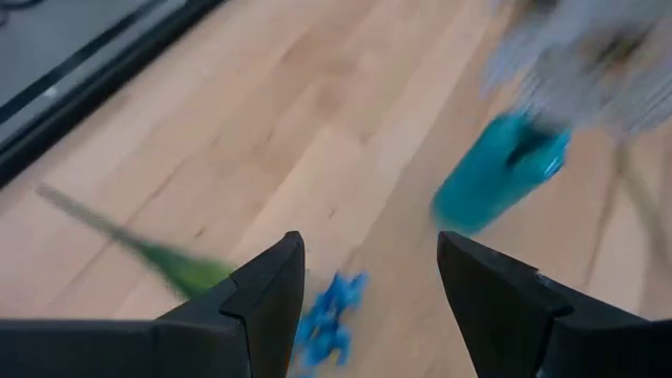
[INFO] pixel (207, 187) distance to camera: 12.5 in
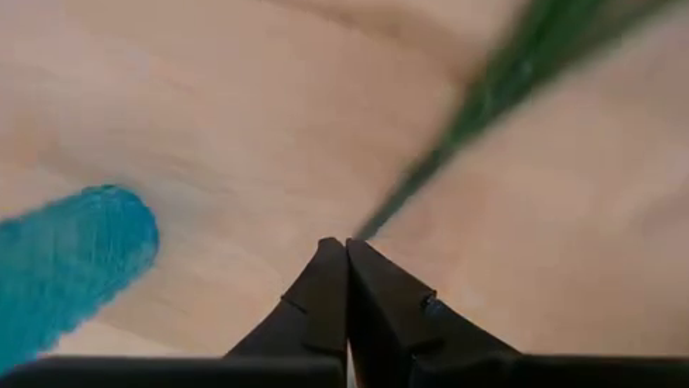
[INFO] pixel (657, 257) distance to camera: 8.4 in
